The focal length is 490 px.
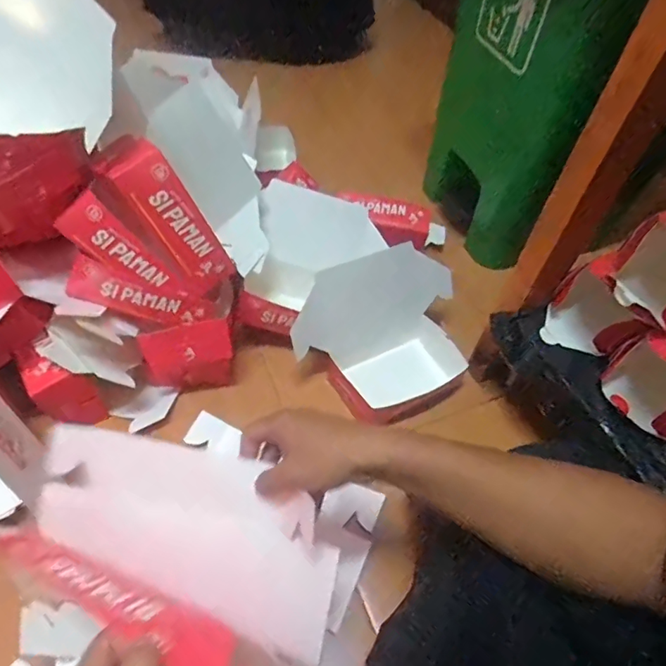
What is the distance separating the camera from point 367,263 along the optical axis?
28.40 inches

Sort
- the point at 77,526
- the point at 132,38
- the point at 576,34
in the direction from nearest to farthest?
the point at 77,526
the point at 576,34
the point at 132,38

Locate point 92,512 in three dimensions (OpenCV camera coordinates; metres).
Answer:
(-0.225, 0.168, 0.463)

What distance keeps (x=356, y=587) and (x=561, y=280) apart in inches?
18.06

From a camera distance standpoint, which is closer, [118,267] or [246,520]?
[246,520]

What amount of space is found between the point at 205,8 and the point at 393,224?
44.79 inches

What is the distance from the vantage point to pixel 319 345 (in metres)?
0.712

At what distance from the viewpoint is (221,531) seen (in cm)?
49.3

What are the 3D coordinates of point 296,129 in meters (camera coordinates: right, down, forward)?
(-0.124, -0.694, 1.686)

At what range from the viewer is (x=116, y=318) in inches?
24.81

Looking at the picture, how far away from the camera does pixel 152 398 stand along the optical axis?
2.338 ft

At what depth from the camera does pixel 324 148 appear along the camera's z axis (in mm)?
1689

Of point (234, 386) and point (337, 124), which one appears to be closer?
point (234, 386)

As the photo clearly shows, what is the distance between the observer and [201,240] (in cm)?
58.8

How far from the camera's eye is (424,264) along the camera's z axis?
0.758m

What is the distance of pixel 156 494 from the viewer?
48.3 centimetres

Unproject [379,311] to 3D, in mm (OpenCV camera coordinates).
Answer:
(69, -32, 745)

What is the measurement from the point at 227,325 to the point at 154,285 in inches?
4.17

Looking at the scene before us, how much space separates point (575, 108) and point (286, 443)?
583 millimetres

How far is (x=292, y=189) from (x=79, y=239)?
0.333 m

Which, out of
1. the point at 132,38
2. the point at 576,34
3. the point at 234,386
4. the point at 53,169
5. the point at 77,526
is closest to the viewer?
the point at 77,526

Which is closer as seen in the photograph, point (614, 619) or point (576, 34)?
point (614, 619)

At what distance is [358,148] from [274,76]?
0.343 metres
